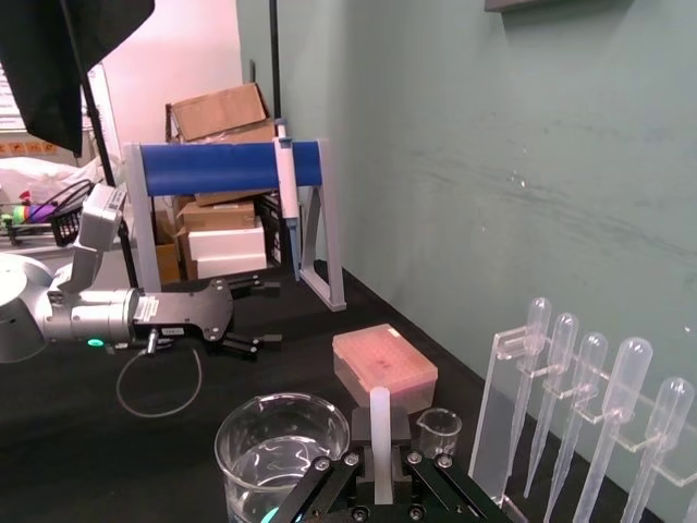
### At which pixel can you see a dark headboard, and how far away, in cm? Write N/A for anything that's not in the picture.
N/A

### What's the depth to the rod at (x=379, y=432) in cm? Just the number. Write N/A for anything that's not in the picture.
15.2

